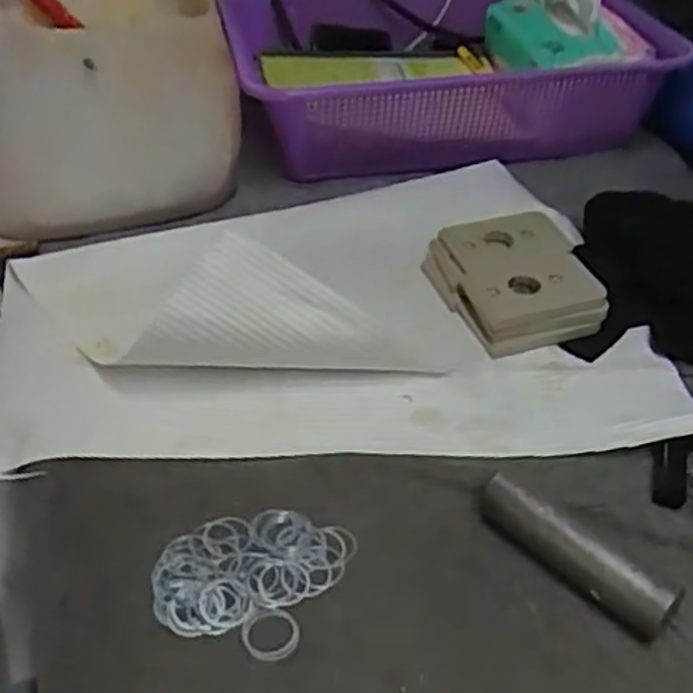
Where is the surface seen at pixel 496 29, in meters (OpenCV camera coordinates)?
(0.131, -0.276, 0.701)

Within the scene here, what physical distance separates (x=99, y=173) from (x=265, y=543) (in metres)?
0.31

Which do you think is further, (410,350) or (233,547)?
(410,350)

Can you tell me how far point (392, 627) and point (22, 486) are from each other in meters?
0.20

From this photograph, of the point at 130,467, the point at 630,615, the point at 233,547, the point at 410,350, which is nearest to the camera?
the point at 630,615

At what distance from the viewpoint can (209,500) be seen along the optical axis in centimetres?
39.6

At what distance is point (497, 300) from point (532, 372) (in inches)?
1.85

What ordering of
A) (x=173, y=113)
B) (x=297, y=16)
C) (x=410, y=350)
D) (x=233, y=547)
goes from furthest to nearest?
(x=297, y=16), (x=173, y=113), (x=410, y=350), (x=233, y=547)

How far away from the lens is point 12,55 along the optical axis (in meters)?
0.49

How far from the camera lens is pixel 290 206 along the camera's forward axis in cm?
58.7

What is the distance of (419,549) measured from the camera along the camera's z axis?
0.37m

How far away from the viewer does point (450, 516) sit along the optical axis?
0.39 m

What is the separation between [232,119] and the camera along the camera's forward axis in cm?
56.5

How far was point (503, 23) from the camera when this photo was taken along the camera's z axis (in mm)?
694

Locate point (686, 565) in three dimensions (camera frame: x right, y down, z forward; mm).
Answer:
(155, 100, 368)

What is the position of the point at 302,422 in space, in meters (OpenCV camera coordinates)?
(-0.024, 0.040, 0.432)

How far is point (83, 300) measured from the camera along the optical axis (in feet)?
1.67

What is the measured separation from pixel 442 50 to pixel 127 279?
1.300 feet

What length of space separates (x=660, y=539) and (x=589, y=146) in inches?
14.53

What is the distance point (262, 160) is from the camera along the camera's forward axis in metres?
0.62

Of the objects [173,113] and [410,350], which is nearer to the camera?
[410,350]

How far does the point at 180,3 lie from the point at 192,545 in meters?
0.36

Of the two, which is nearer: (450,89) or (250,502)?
(250,502)
